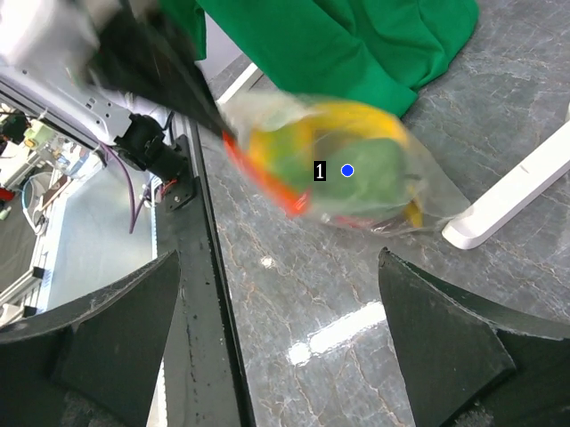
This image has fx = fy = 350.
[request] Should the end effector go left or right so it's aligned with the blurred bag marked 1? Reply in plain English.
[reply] Right, judging by the image.
